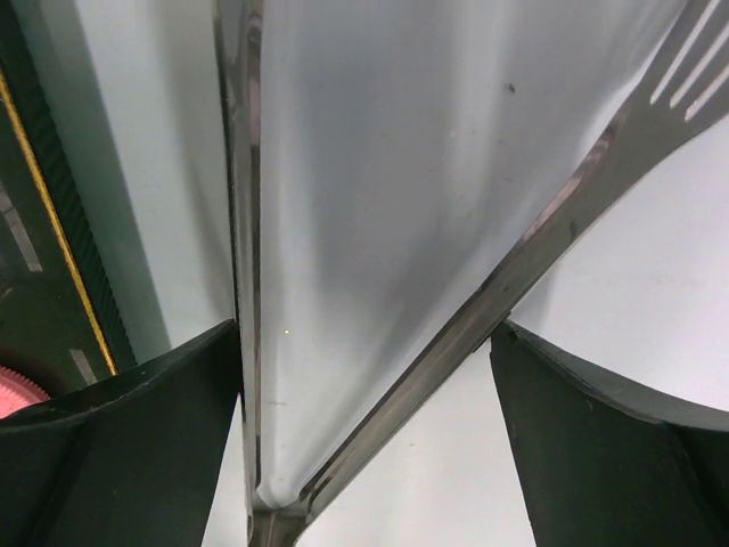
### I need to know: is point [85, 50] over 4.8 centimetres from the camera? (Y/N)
Y.

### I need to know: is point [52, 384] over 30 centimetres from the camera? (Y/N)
N.

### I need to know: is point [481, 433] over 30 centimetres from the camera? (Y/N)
N.

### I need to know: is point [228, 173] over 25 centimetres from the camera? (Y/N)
N.

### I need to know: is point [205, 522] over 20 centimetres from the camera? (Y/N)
N.

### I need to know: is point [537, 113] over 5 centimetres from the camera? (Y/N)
Y.

